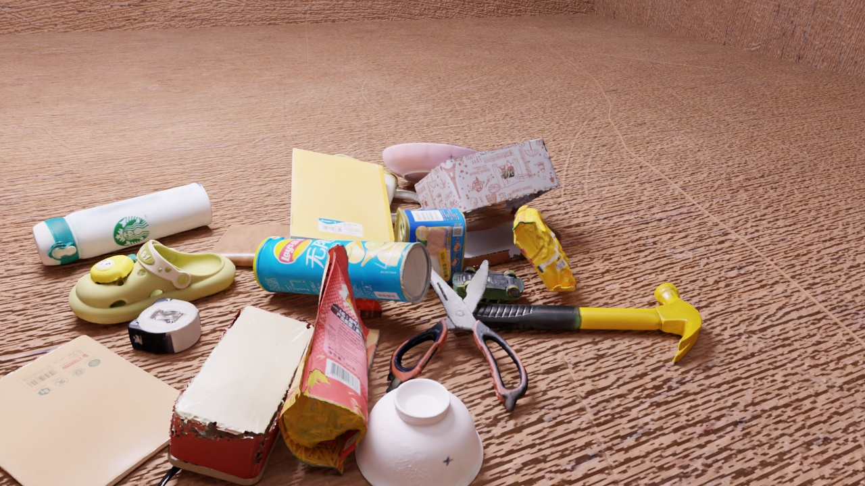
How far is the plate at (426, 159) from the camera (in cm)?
103.9
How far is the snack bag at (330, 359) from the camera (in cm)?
60.1
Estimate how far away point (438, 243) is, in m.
0.781
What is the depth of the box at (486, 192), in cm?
91.6
